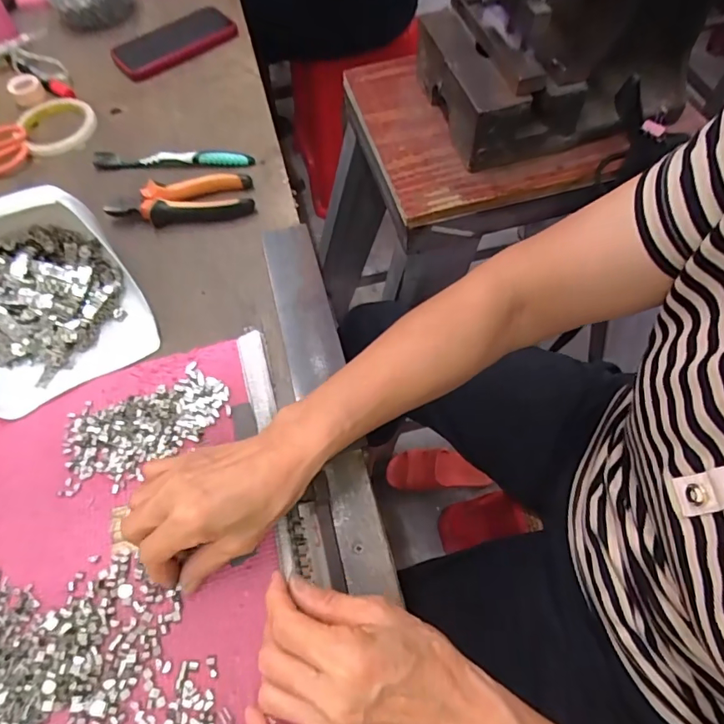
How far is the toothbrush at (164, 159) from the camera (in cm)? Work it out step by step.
Opposite edges: (93, 161), (254, 159)
True size across the view ≈ 18.6 cm
Apparent size = √((254 - 93)² + (161 - 159)²) = 161 px
Focal length ≈ 490 px
Distance = focal length × true size / apparent size = 490 × 18.6 / 161 = 56.6 cm
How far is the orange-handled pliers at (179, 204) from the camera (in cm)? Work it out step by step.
Opposite edges: (105, 213), (253, 199)
True size across the view ≈ 15.9 cm
Apparent size = √((253 - 105)² + (213 - 199)²) = 149 px
Distance = focal length × true size / apparent size = 490 × 15.9 / 149 = 52.3 cm
